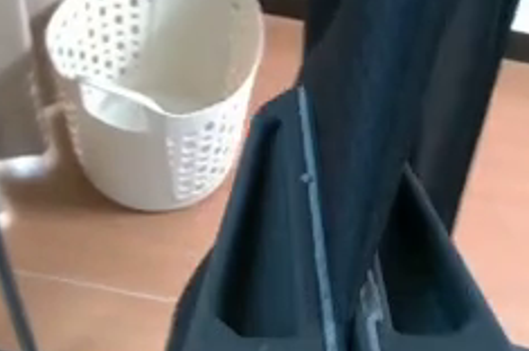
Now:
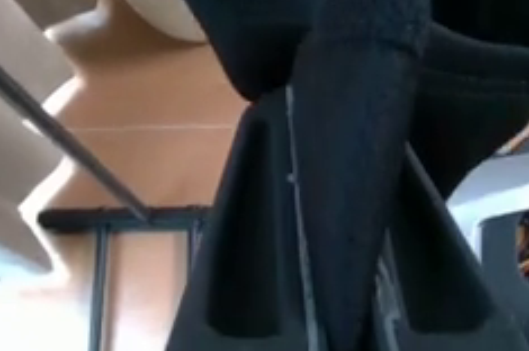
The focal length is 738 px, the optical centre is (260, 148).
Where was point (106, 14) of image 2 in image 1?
[51, 165]
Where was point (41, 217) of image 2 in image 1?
out of view
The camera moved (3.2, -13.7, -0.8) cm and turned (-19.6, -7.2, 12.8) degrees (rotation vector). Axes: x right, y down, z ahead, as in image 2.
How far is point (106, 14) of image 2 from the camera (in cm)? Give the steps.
Match in image 1: (51, 165)
Lens distortion: small
Without the rotation = (51, 165) rotated by (19.6, 7.2, -12.8) degrees = (122, -53)
Parallax in y = -53 - 14 = -67 px
Pixels from centre = -53 - 148 = -201 px
Depth = (focal length * move down - pixels from centre * move ahead) / parallax = (738 * (-13.7) - (-201) * (-0.8)) / (-67) = (-10110.6 - 160.8) / (-67) = -10271.4 / (-67) = 153.3 cm
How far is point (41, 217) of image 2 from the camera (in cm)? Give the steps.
Match in image 1: out of view, so can't triangulate
Depth by eye ~ 134.6 cm
